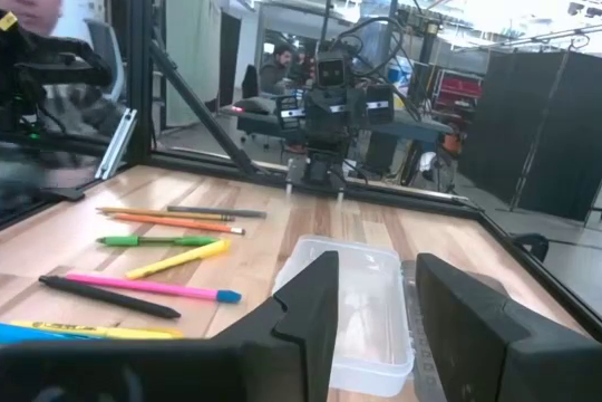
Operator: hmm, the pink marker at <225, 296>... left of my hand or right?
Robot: left
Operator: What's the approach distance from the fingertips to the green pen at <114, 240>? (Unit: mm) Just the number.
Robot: 293
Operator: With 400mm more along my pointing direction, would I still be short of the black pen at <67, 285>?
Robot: no
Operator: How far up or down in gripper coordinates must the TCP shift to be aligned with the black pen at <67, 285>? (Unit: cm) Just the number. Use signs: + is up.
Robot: -13.9
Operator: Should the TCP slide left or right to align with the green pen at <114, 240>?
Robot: left
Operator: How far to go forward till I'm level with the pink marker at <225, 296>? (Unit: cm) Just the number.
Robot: 22.1
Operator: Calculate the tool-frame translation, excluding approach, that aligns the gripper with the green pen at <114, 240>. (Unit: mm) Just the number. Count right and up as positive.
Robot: -288, -138
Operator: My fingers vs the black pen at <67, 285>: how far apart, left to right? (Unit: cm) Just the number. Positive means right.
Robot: -27.8
